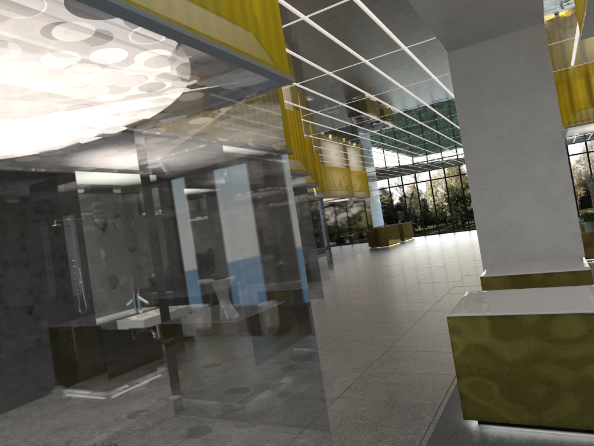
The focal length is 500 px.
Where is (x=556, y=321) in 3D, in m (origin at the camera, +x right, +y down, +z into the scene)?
(2.26, 0.90, 5.20)

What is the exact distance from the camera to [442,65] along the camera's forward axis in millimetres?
14229

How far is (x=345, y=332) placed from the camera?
35.3ft

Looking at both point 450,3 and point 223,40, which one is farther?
point 450,3

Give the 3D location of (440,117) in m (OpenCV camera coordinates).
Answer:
(5.57, -4.25, 22.17)

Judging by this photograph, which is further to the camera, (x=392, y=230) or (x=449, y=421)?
(x=392, y=230)

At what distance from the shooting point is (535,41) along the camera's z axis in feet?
35.1

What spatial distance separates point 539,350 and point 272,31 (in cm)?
405

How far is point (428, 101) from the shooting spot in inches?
729

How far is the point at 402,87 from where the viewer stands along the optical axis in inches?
631

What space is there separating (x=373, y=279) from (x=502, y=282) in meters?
11.6

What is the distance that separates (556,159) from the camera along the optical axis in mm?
10674

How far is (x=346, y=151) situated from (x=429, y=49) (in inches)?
573

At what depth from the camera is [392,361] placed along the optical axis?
8258 millimetres

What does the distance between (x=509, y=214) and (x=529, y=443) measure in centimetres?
653

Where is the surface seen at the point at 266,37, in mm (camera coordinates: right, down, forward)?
(-321, -1944, 5327)

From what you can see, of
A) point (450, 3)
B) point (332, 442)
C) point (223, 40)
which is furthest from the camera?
point (450, 3)

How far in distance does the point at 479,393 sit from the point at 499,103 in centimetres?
711

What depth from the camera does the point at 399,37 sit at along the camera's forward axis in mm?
11289

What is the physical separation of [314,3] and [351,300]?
875 cm

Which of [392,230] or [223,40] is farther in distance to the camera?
[392,230]

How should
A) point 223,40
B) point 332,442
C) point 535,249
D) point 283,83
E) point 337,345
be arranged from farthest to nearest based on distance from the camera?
point 535,249 > point 337,345 > point 283,83 > point 332,442 > point 223,40

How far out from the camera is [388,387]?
7002 millimetres
